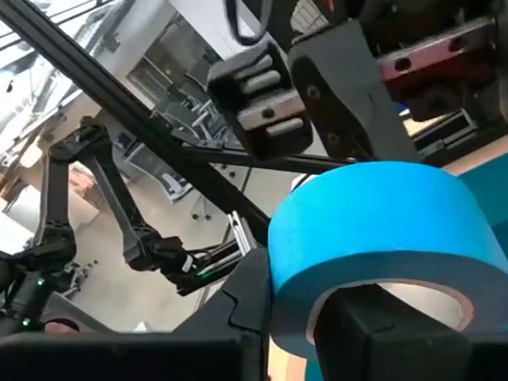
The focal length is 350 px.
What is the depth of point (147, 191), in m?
3.734
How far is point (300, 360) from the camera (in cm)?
41.0
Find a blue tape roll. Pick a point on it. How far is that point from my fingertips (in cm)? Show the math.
Where the fingertips would meet: pixel (287, 260), depth ≈ 10.9 cm
Blue tape roll: pixel (383, 222), depth ≈ 7.4 cm
Ahead = object depth - fingertip depth = 7.4 - 10.9 = -3.5 cm
Right of the fingertips ≈ 1.7 cm
Down from the fingertips ≈ -1.4 cm
Straight-line distance = √(ahead² + right² + down²) = √((-3.5)² + 1.7² + (-1.4)²) = 4.1 cm
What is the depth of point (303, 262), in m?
0.076
